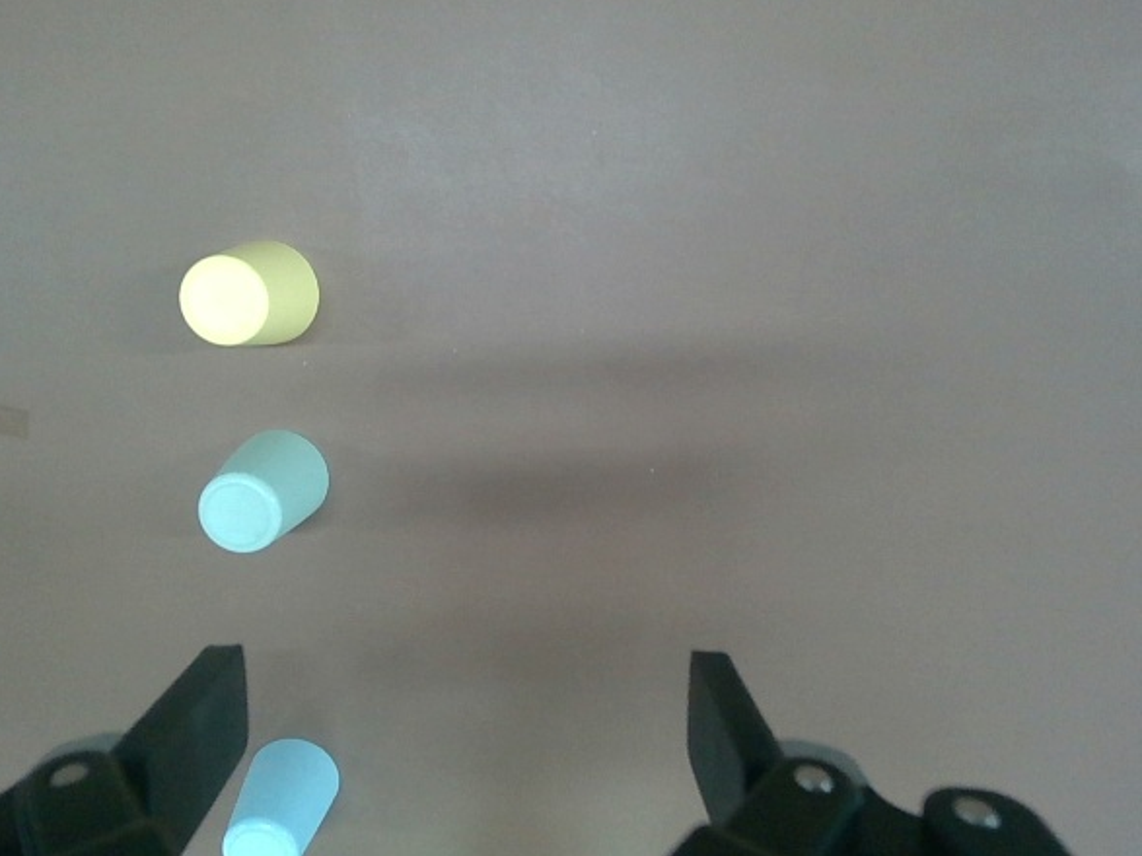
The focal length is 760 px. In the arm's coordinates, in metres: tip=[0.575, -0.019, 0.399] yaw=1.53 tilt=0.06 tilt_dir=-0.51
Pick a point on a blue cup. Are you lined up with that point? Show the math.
Blue cup: pixel (271, 487)
Where the gripper would land: (518, 383)
Error right in the picture ≈ -0.164 m
Error up in the picture ≈ -0.057 m
Picture right, in the arm's axes = (cos(yaw), sin(yaw)) = (cos(1.53), sin(1.53)) = (0.041, 0.999)
Picture up, in the arm's axes = (-sin(yaw), cos(yaw)) = (-0.999, 0.041)
Move = error right · picture right + error up · picture up = -0.164 · (0.041, 0.999) + (-0.057) · (-0.999, 0.041) = (0.050, -0.166) m
Goal = tip + move = (0.575, -0.019) + (0.050, -0.166) = (0.625, -0.185) m
Distance to move = √(0.050² + (-0.166)²) = 0.173 m
Lined up (within 0.02 m)? 0.173 ≥ 0.02, so no
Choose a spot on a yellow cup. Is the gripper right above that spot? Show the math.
Yellow cup: pixel (249, 294)
Where the gripper would land: (518, 383)
Error right in the picture ≈ -0.165 m
Error up in the picture ≈ 0.070 m
Picture right, in the arm's axes = (cos(yaw), sin(yaw)) = (cos(1.53), sin(1.53)) = (0.041, 0.999)
Picture up, in the arm's axes = (-sin(yaw), cos(yaw)) = (-0.999, 0.041)
Move = error right · picture right + error up · picture up = -0.165 · (0.041, 0.999) + 0.070 · (-0.999, 0.041) = (-0.077, -0.162) m
Goal = tip + move = (0.575, -0.019) + (-0.077, -0.162) = (0.498, -0.181) m
Distance to move = √((-0.077)² + (-0.162)²) = 0.179 m
Lined up (within 0.02 m)? 0.179 ≥ 0.02, so no
